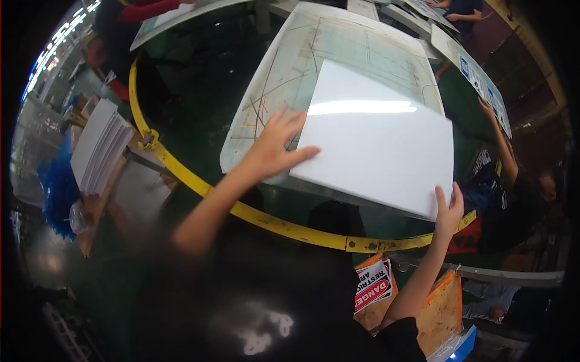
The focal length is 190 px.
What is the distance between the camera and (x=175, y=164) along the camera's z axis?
491 millimetres

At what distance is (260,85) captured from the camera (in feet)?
1.296

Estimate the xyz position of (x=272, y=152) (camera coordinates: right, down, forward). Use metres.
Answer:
(-0.030, -0.045, 0.257)

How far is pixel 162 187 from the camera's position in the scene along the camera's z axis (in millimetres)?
977

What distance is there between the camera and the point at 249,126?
1.217 ft

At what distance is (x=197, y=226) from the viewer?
253 millimetres

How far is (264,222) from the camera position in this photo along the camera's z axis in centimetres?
47.5

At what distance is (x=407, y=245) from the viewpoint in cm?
48.0

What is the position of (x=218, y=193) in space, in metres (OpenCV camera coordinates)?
(-0.112, 0.014, 0.260)

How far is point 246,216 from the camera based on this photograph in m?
0.477

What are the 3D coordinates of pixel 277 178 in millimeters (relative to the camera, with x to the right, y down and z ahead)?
(-31, -10, 352)

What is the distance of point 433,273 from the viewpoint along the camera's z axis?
25.8 cm
